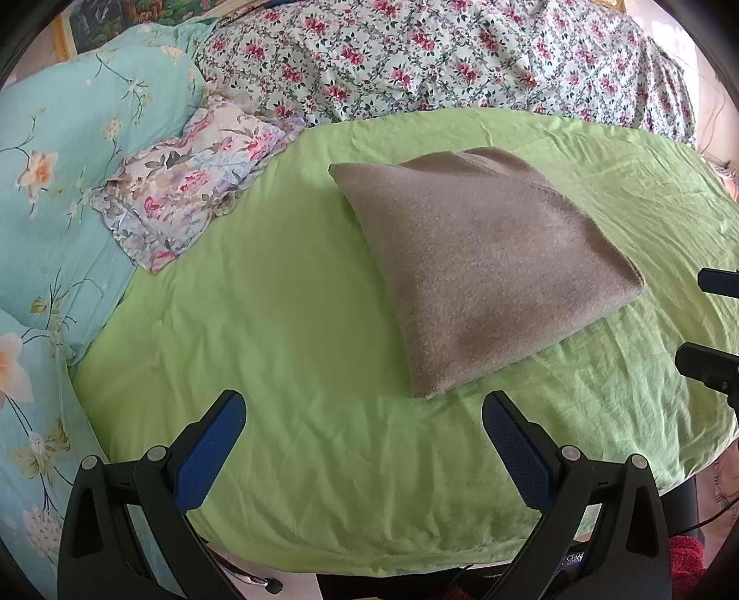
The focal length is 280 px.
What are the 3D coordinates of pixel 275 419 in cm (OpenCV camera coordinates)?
(-7.1, 8.6, 20.8)

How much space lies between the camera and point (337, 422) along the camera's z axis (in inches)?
7.87

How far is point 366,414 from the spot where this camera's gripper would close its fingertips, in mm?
80

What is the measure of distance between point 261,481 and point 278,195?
41.6 centimetres

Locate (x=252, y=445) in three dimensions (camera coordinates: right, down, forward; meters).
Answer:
(-0.090, 0.107, 0.197)

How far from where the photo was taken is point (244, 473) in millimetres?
184

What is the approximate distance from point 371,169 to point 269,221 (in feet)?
0.584

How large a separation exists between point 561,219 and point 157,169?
599mm

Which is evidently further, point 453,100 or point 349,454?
point 453,100

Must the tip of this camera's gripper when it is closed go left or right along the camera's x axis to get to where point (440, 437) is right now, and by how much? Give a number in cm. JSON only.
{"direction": "right", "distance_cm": 5.2}

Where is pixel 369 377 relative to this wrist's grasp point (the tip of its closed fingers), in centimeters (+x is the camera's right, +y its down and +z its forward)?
(0.3, 1.6, 8.6)

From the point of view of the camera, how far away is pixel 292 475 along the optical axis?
0.593ft

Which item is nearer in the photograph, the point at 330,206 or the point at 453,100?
the point at 330,206

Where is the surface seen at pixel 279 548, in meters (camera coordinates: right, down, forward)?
(-0.065, 0.180, 0.154)

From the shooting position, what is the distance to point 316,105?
521mm

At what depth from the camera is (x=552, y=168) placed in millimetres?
358

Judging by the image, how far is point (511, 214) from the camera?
0.720 ft

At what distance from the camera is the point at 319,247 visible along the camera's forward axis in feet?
1.075

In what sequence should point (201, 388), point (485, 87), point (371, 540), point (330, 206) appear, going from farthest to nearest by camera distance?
point (485, 87) > point (330, 206) > point (201, 388) > point (371, 540)

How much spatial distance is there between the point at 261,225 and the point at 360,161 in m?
0.199

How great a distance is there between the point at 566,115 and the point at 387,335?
72.1 centimetres

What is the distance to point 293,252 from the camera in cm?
33.5

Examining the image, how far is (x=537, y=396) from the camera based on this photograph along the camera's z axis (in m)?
0.176

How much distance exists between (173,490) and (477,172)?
355 millimetres

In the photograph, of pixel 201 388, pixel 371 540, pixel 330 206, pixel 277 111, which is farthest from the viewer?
pixel 277 111

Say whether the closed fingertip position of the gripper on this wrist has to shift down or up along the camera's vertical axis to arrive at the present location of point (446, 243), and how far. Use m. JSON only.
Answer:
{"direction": "up", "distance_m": 0.086}
